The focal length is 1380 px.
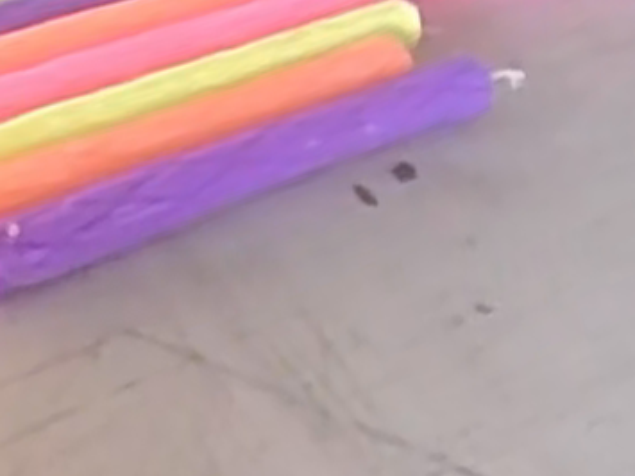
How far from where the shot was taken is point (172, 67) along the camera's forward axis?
0.465m

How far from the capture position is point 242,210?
1.431 ft

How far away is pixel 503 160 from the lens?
1.553ft

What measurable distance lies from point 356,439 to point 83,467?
7.3 centimetres

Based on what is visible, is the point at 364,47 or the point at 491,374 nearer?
the point at 491,374

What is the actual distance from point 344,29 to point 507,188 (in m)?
0.085

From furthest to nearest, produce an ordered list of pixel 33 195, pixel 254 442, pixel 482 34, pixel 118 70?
pixel 482 34 → pixel 118 70 → pixel 33 195 → pixel 254 442

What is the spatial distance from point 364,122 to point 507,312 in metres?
0.081

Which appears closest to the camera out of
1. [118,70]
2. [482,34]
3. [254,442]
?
[254,442]

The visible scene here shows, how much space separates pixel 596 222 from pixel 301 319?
109mm

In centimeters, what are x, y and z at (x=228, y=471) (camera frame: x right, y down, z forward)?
(-2.3, 6.1, 36.2)

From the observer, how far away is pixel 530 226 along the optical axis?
449 millimetres

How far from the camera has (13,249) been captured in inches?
15.20

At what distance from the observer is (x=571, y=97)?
50.6cm

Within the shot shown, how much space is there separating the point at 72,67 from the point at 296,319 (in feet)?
0.398

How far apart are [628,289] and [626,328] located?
1.8 cm

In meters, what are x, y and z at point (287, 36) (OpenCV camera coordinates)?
(-0.011, -0.071, 0.483)

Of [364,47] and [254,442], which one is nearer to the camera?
[254,442]

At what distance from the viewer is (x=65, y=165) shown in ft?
1.365

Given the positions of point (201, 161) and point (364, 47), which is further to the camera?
point (364, 47)

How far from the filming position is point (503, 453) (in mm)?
379

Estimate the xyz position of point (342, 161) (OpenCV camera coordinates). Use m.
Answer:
(0.008, -0.025, 0.456)

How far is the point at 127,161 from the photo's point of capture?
0.425m
